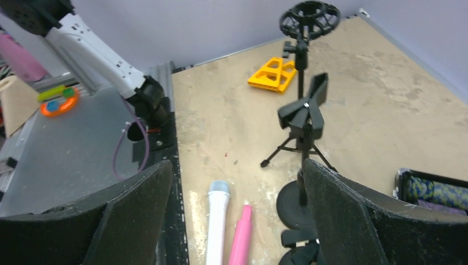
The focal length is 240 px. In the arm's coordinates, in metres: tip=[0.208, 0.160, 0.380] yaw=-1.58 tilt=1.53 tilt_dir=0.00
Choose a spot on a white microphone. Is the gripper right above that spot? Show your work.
White microphone: at (218, 193)
Spot straight below the gripper: below the picture
Error right in the picture ~ -0.098 m
Error up in the picture ~ 0.161 m
Picture right, in the arm's axes = (cos(yaw), sin(yaw)) = (cos(-1.58), sin(-1.58)) = (-0.009, -1.000)
Picture up, in the arm's axes = (-sin(yaw), cos(yaw)) = (1.000, -0.009)
Move = error right * picture right + error up * picture up = -0.098 * (-0.009, -1.000) + 0.161 * (1.000, -0.009) = (0.162, 0.097) m
New position = tip + move = (0.208, 0.160) + (0.162, 0.097) = (0.370, 0.257) m
Distance to move = sqrt(0.162**2 + 0.097**2) = 0.189 m
Lined up (within 0.02 m)? 0.189 >= 0.02, so no
